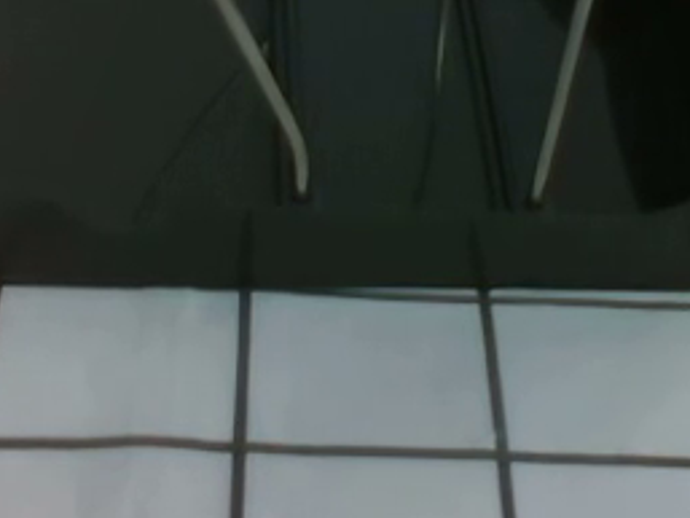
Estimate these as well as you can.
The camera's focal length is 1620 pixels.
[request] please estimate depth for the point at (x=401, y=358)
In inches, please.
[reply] 13.1 in.
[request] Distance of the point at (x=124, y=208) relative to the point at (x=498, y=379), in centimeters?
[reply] 9.1 cm.
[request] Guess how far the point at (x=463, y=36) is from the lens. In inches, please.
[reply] 16.2 in.
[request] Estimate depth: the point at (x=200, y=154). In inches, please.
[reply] 14.7 in.
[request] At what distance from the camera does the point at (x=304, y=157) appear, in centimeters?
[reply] 34.2 cm.
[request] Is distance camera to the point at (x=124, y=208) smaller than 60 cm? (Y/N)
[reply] Y.
